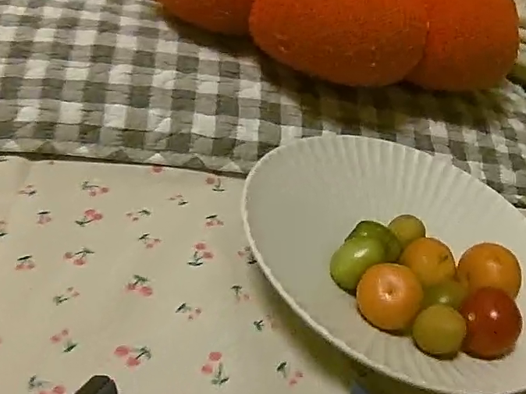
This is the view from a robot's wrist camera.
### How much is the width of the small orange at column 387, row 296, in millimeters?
35

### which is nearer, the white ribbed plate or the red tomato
red tomato

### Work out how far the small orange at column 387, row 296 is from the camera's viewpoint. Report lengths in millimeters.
292

